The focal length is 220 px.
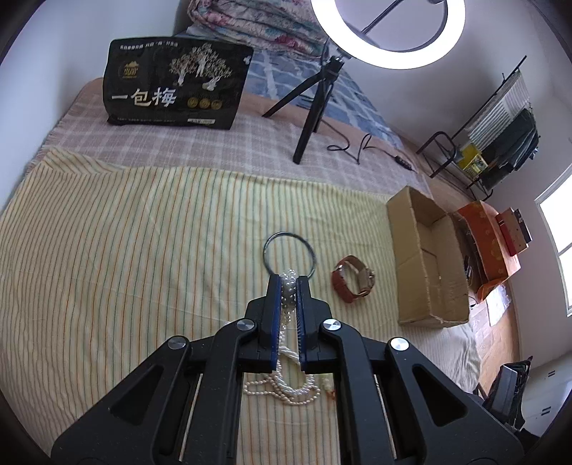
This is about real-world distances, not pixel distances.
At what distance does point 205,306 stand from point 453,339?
47.0 cm

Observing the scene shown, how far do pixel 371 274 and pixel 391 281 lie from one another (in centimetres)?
7.1

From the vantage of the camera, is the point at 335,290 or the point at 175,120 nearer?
the point at 335,290

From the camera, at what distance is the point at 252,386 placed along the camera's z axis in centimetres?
17.5

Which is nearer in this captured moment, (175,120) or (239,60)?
(239,60)

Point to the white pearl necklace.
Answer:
[288, 285]

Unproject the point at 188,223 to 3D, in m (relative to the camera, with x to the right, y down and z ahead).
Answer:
(-0.113, -0.002, 0.235)

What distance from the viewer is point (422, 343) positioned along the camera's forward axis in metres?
0.282

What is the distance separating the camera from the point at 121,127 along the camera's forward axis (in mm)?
255

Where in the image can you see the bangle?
[289,252]

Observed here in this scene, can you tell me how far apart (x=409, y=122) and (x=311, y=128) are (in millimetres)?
1928

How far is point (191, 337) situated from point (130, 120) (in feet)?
1.088

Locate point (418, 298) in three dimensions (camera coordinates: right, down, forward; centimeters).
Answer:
(18.9, 10.4, 26.4)

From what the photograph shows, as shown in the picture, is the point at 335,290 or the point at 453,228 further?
the point at 453,228

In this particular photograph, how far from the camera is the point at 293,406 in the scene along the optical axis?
17.7 cm

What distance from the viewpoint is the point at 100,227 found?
0.592 feet

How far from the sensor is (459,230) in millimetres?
1352

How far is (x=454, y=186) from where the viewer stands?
1888 millimetres

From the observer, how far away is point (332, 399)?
194 millimetres
